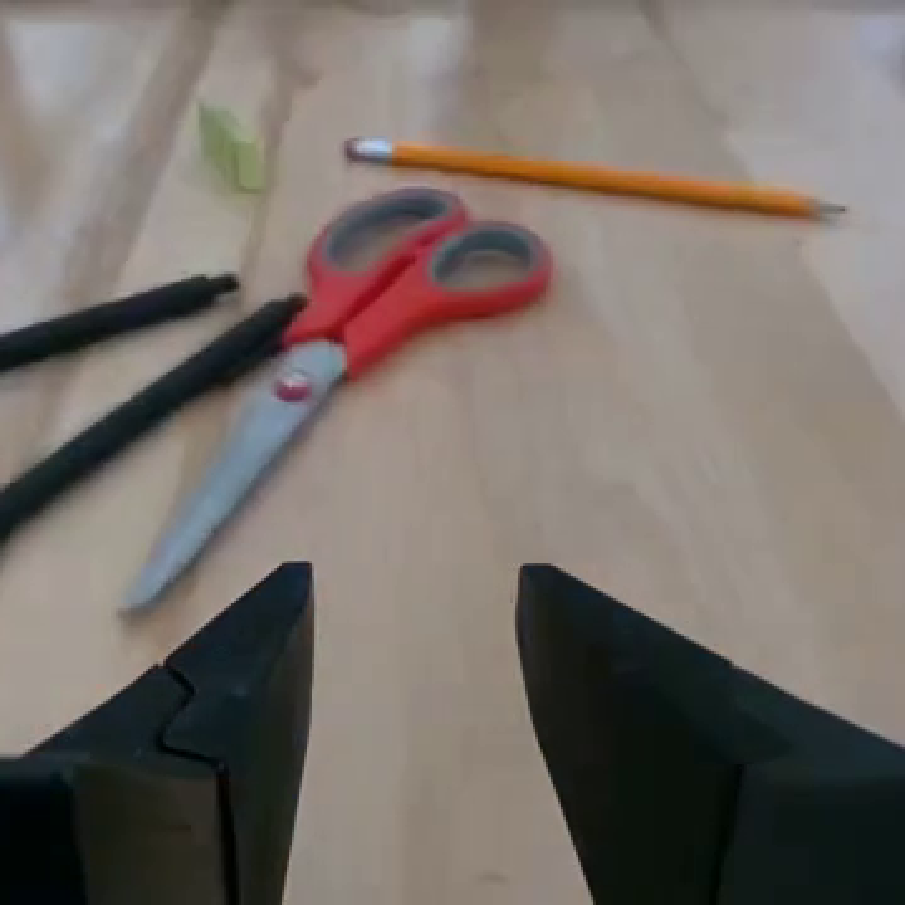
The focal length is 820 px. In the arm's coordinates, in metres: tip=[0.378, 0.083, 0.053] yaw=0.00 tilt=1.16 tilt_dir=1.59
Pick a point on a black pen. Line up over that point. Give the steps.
Black pen: pixel (250, 340)
Spot straight below the gripper: (409, 797)
Error right in the picture ~ -0.040 m
Error up in the picture ~ 0.133 m
Picture right, in the arm's axes = (cos(yaw), sin(yaw)) = (cos(0.00), sin(0.00)) = (1.000, 0.000)
Picture up, in the arm's axes = (-sin(yaw), cos(yaw)) = (0.000, 1.000)
Move = error right * picture right + error up * picture up = -0.040 * (1.000, 0.000) + 0.133 * (0.000, 1.000) = (-0.040, 0.133) m
Goal = tip + move = (0.378, 0.083) + (-0.040, 0.133) = (0.338, 0.216) m
Length of the move = sqrt((-0.040)**2 + 0.133**2) = 0.139 m
Lined up before moving (within 0.02 m)? 0.139 >= 0.02, so no
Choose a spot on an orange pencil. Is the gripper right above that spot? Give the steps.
Orange pencil: pixel (687, 189)
Spot straight below the gripper: (409, 797)
Error right in the picture ~ 0.117 m
Error up in the picture ~ 0.221 m
Picture right, in the arm's axes = (cos(yaw), sin(yaw)) = (cos(0.00), sin(0.00)) = (1.000, 0.000)
Picture up, in the arm's axes = (-sin(yaw), cos(yaw)) = (0.000, 1.000)
Move = error right * picture right + error up * picture up = 0.117 * (1.000, 0.000) + 0.221 * (0.000, 1.000) = (0.117, 0.221) m
Goal = tip + move = (0.378, 0.083) + (0.117, 0.221) = (0.495, 0.304) m
Length of the move = sqrt(0.117**2 + 0.221**2) = 0.250 m
Lined up (within 0.02 m)? 0.250 >= 0.02, so no
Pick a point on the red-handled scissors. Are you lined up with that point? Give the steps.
Red-handled scissors: pixel (395, 297)
Spot straight below the gripper: (409, 797)
Error right in the picture ~ 0.004 m
Error up in the picture ~ 0.149 m
Picture right, in the arm's axes = (cos(yaw), sin(yaw)) = (cos(0.00), sin(0.00)) = (1.000, 0.000)
Picture up, in the arm's axes = (-sin(yaw), cos(yaw)) = (0.000, 1.000)
Move = error right * picture right + error up * picture up = 0.004 * (1.000, 0.000) + 0.149 * (0.000, 1.000) = (0.004, 0.149) m
Goal = tip + move = (0.378, 0.083) + (0.004, 0.149) = (0.382, 0.232) m
Length of the move = sqrt(0.004**2 + 0.149**2) = 0.149 m
Lined up (within 0.02 m)? 0.149 >= 0.02, so no
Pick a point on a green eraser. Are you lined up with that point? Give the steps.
Green eraser: pixel (235, 152)
Spot straight below the gripper: (409, 797)
Error right in the picture ~ -0.053 m
Error up in the picture ~ 0.241 m
Picture right, in the arm's axes = (cos(yaw), sin(yaw)) = (cos(0.00), sin(0.00)) = (1.000, 0.000)
Picture up, in the arm's axes = (-sin(yaw), cos(yaw)) = (0.000, 1.000)
Move = error right * picture right + error up * picture up = -0.053 * (1.000, 0.000) + 0.241 * (0.000, 1.000) = (-0.053, 0.241) m
Goal = tip + move = (0.378, 0.083) + (-0.053, 0.241) = (0.325, 0.324) m
Length of the move = sqrt((-0.053)**2 + 0.241**2) = 0.247 m
Lined up (within 0.02 m)? 0.247 >= 0.02, so no
